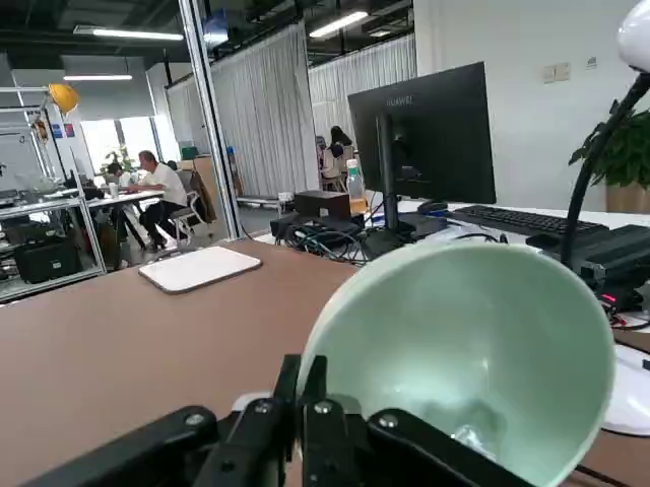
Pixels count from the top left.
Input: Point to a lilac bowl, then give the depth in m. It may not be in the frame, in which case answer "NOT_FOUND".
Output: NOT_FOUND
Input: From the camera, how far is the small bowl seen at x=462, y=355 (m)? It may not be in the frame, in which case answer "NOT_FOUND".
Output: 0.196 metres.
